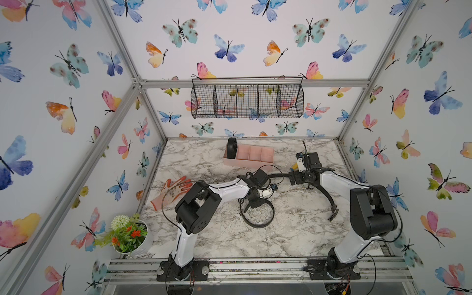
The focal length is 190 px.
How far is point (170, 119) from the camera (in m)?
1.159
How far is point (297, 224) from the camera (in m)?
0.879
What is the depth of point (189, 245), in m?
0.594
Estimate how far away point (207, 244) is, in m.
0.822
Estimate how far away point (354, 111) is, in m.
1.076
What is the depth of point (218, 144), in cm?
122.8
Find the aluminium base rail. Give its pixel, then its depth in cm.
(280, 270), 76.6 cm
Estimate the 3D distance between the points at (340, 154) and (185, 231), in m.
1.038
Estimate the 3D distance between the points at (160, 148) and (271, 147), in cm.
73.9
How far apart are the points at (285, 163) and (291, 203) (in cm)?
26.0
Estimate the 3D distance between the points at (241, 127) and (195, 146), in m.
0.327
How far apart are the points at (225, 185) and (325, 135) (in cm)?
93.5
